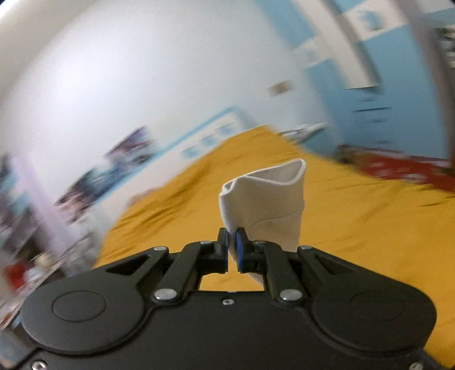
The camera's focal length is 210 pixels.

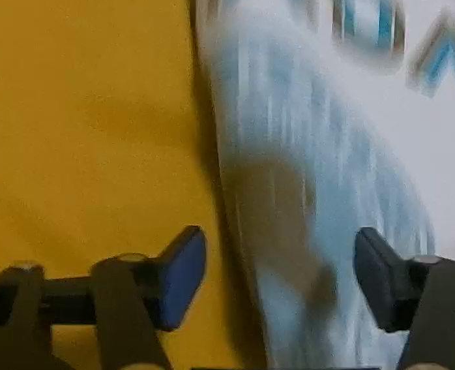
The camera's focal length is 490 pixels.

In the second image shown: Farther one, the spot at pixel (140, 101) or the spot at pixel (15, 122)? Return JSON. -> {"answer": "spot at pixel (140, 101)"}
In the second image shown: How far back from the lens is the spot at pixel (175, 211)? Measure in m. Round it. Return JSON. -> {"answer_m": 0.2}
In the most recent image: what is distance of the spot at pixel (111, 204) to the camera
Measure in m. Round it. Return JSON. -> {"answer_m": 0.2}
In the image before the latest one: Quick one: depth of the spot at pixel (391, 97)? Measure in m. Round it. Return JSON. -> {"answer_m": 1.0}
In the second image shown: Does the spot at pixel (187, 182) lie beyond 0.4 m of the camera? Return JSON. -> {"answer": false}
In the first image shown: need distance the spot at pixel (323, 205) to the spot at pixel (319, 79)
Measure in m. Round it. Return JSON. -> {"answer_m": 1.5}
